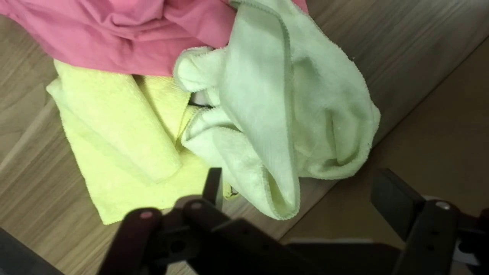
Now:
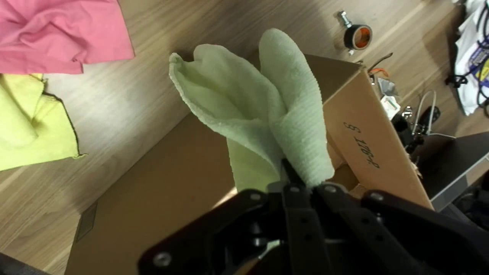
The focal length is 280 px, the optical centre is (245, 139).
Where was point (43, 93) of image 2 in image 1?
[190, 102]
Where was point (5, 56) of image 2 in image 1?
[148, 52]
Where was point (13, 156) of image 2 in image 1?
[153, 194]
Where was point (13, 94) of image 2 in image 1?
[154, 104]
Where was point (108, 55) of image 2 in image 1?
hidden
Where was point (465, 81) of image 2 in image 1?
out of view
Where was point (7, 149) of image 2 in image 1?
[147, 184]
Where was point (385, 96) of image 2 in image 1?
out of view
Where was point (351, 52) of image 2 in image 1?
out of view
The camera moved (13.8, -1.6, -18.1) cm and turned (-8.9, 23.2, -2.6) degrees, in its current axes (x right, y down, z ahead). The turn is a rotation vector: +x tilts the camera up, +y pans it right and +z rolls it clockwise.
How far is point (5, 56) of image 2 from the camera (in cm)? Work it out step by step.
Match in image 1: (148, 52)
Lens distortion: small
With the camera's turn undone = (148, 52) rotated by (8.9, -23.2, 2.6) degrees = (-18, -42)
Disparity in y = -42 - 56 = -98 px
Pixels from centre = -42 - 139 = -181 px
Depth = (focal length · move down - pixels from centre · move ahead) / disparity = (280 · (-1.6) - (-181) · (-18.1)) / (-98) = (-448 - 3276.1) / (-98) = -3724.1 / (-98) = 38.0 cm
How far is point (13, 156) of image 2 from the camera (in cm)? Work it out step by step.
Match in image 1: (153, 194)
Lens distortion: small
With the camera's turn undone = (153, 194) rotated by (8.9, -23.2, 2.6) degrees = (0, 149)
Disparity in x = 0 - 13 = -13 px
Pixels from centre = 0 - 245 = -245 px
Depth = (focal length · move right - pixels from centre · move ahead) / disparity = (280 · 13.8 - (-245) · (-18.1)) / (-13) = (3864 - 4434.5) / (-13) = -570.5 / (-13) = 43.9 cm
